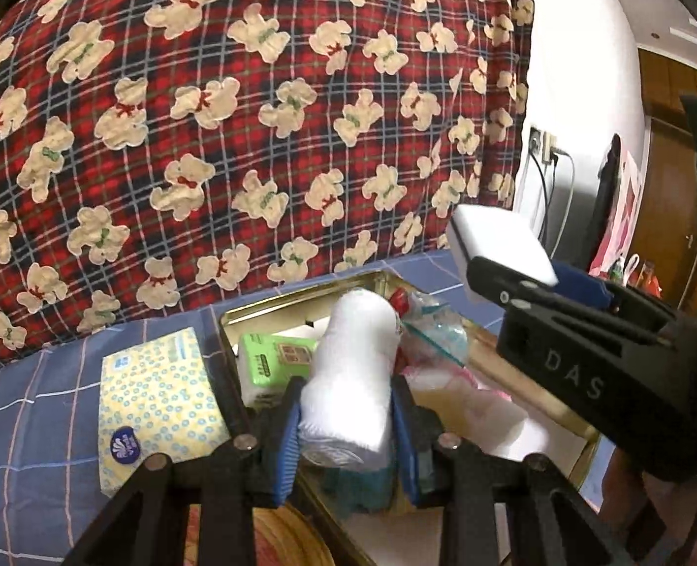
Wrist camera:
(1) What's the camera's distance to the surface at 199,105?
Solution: 24.1 centimetres.
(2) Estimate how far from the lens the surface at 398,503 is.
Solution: 13.8 centimetres.
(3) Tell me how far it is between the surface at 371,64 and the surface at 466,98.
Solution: 20.8 centimetres.
